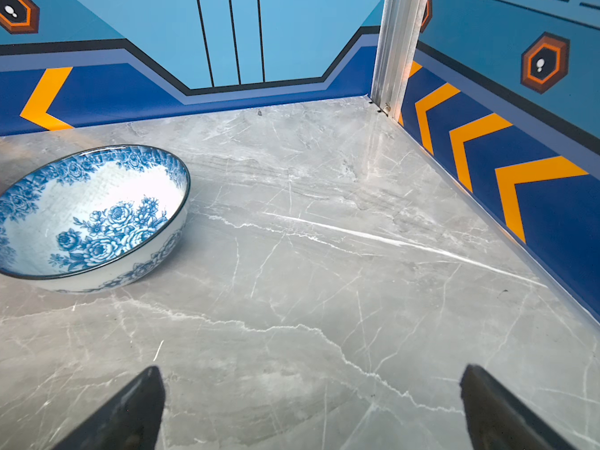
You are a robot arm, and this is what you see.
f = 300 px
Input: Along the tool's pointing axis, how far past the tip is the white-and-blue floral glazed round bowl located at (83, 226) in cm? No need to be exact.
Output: 14 cm
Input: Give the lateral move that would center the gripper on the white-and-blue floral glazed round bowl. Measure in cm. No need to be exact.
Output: 18 cm to the left
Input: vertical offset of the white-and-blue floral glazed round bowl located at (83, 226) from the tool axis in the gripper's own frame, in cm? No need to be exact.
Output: 3 cm down
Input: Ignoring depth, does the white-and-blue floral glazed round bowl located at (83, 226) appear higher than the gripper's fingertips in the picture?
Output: yes
